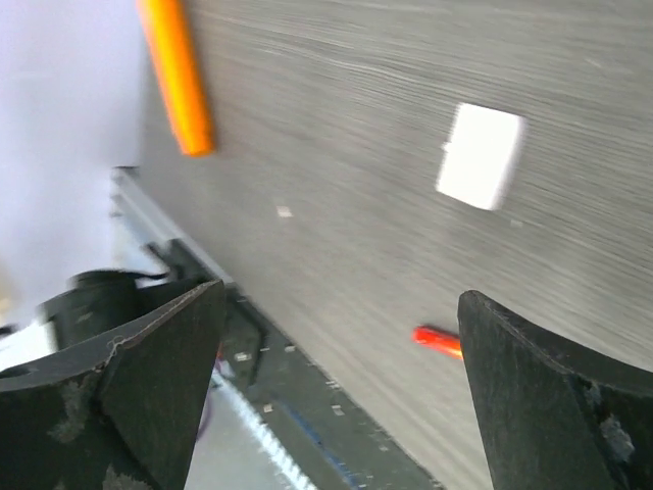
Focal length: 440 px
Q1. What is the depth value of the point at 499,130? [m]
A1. 0.217

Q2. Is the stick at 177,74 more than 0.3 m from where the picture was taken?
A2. yes

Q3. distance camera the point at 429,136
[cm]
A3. 25.2

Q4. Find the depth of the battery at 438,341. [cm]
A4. 25.4

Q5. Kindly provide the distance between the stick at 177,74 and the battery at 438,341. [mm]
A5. 346

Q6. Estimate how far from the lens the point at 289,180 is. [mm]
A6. 356

